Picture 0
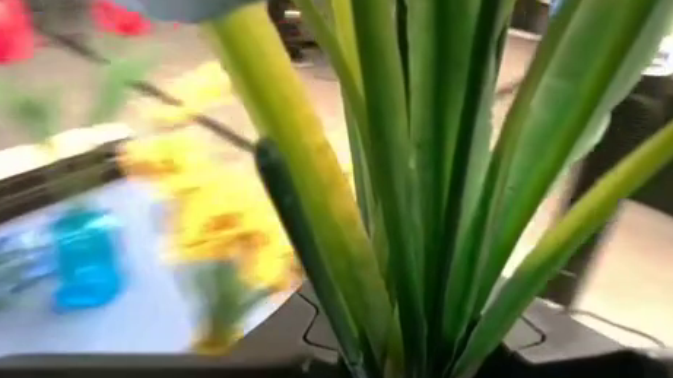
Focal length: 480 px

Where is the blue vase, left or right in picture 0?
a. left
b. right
a
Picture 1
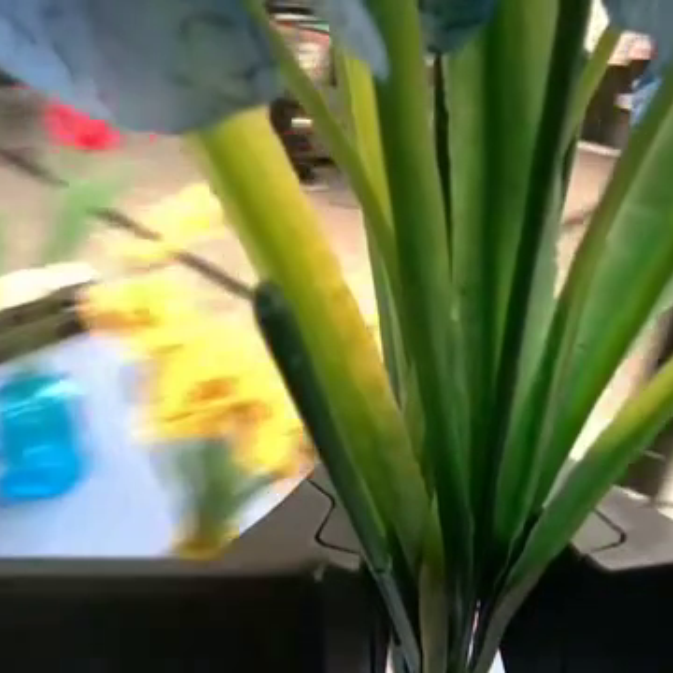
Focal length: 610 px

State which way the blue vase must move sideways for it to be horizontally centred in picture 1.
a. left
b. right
b
